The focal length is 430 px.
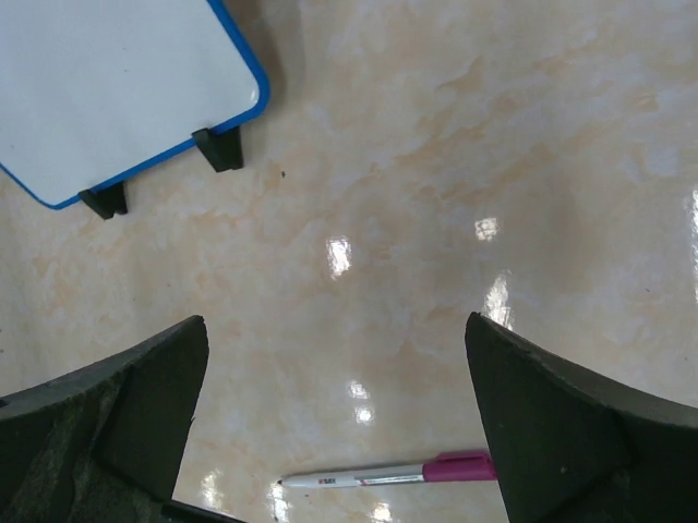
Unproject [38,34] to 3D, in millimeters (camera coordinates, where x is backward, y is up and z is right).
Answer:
(-270, 147, -198)

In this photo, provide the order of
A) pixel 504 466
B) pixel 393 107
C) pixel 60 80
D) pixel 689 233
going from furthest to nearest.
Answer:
pixel 60 80, pixel 393 107, pixel 689 233, pixel 504 466

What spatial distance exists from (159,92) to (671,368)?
324 mm

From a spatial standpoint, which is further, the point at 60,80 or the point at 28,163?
the point at 28,163

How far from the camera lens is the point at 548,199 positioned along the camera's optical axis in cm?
21.3

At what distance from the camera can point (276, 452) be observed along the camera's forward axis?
33.0 cm

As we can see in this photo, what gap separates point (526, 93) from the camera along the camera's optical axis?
21.2 centimetres

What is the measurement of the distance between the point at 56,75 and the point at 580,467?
1.190ft

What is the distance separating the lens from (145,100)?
280 millimetres

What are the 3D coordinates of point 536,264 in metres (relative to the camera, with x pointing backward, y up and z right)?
(-0.220, 0.000, 0.097)

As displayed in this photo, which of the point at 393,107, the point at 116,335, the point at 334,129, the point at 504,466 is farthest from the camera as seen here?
the point at 116,335

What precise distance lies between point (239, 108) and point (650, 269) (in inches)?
9.42

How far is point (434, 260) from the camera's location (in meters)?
0.25

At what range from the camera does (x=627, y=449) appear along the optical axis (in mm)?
65

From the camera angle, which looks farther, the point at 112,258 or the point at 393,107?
the point at 112,258

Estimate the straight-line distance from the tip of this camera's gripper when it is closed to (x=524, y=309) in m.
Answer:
0.12

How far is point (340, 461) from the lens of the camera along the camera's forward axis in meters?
0.30

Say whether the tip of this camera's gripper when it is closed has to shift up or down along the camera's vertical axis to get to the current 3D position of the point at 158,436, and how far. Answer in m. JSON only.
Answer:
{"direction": "down", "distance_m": 0.023}

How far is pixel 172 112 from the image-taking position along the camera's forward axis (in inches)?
11.03

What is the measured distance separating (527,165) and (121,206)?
335mm

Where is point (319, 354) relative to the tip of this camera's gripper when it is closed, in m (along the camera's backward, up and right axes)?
(-0.148, -0.042, -0.017)

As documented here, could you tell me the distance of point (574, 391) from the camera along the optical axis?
8.3 cm

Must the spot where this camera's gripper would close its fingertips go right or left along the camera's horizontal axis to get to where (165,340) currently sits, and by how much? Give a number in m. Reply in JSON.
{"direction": "left", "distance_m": 0.045}

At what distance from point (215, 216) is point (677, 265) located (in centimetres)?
29.0

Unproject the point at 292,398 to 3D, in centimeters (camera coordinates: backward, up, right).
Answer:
(-31.4, -9.8, -4.1)

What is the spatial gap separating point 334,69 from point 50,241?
1.253ft
